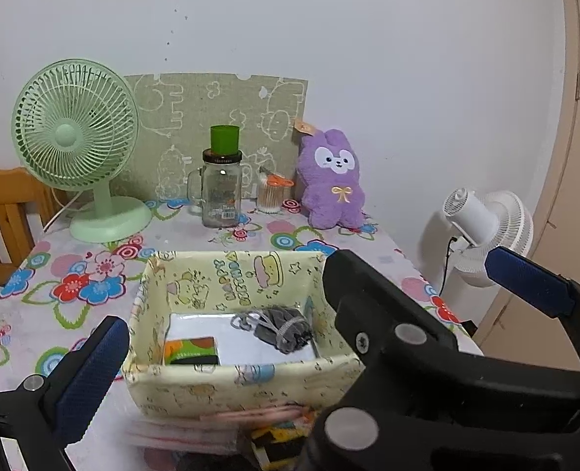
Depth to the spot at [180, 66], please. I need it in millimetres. About 518 mm
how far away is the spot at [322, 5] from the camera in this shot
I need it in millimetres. About 516 mm
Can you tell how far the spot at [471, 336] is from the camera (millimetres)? About 1310 mm
